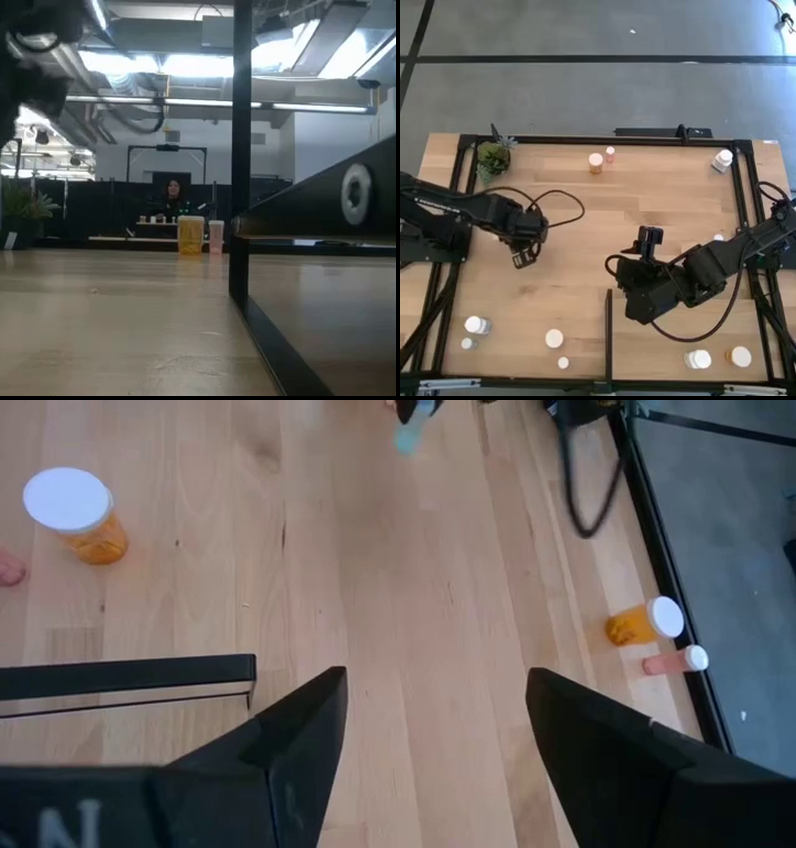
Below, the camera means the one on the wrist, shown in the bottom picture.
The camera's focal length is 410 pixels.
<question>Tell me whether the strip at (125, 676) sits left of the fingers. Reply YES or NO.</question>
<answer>YES</answer>
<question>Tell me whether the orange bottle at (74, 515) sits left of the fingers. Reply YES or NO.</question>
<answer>YES</answer>
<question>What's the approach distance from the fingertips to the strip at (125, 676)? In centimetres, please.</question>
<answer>3.5 centimetres</answer>
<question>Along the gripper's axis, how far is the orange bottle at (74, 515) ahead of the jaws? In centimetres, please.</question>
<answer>17.1 centimetres</answer>
